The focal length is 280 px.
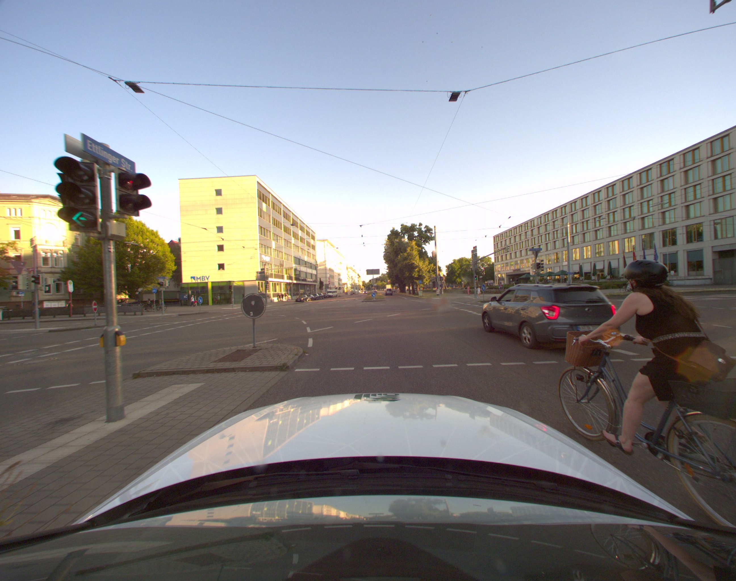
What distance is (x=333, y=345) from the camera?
7.81m

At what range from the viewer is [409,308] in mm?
20047

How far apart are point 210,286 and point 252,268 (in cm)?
727

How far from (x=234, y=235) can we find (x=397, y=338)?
48.9m

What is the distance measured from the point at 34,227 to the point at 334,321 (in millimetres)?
54341

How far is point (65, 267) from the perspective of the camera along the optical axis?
41.0 m

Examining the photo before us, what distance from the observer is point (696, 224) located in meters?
45.4

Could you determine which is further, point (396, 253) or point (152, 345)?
point (396, 253)

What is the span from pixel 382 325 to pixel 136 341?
9732 mm

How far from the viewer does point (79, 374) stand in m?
6.13

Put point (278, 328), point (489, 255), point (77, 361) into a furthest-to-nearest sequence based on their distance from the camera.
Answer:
1. point (489, 255)
2. point (278, 328)
3. point (77, 361)

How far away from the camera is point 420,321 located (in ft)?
41.9

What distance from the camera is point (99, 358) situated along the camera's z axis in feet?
25.9

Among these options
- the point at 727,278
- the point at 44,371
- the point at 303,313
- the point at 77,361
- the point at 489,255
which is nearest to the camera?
the point at 44,371

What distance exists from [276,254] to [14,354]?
51147 mm

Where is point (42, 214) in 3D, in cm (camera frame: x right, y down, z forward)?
(-4844, -1084, 4031)

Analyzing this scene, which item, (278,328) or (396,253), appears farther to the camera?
(396,253)

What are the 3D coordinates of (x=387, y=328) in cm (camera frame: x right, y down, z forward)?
(56, 154, 1095)

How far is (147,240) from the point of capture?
44269 millimetres

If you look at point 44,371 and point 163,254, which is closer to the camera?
point 44,371

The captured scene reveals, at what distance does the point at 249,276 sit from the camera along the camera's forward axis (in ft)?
160

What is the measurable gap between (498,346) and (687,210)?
6553 centimetres

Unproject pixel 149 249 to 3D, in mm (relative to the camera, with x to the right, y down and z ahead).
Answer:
(-35727, -6287, 44060)
